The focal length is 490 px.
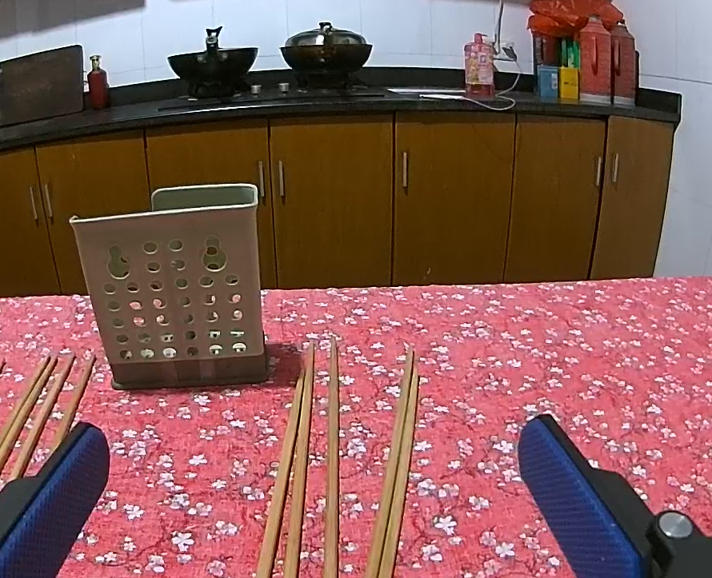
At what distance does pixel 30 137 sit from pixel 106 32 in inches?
27.19

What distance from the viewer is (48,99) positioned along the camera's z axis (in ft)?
5.379

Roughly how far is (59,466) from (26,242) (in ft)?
5.505

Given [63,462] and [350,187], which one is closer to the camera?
[63,462]

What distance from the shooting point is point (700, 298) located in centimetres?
52.2

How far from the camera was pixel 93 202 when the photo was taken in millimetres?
1383

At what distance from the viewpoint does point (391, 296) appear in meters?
0.524

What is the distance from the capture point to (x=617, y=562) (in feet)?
0.215

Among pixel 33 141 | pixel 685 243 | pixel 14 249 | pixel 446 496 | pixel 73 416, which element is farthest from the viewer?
pixel 685 243

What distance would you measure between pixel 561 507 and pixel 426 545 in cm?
17.7

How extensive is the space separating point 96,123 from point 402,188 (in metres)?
0.990

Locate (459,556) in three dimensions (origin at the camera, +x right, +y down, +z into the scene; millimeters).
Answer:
(58, 142, 232)

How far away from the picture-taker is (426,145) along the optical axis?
148.7 cm

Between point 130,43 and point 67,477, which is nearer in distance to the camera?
point 67,477

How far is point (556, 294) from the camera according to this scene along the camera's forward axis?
1.747 feet

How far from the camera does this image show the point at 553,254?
5.651 feet

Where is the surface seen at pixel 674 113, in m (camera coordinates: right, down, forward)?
(1.268, -0.673, 1.558)

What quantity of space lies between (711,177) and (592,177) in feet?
1.627

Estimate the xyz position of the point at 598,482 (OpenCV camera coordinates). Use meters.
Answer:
(0.048, 0.037, 0.083)

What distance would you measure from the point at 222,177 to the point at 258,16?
811 millimetres

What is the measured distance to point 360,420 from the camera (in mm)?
339

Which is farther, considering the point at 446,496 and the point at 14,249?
the point at 14,249

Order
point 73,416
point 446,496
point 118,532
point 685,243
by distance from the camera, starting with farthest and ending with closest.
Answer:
point 685,243, point 73,416, point 446,496, point 118,532
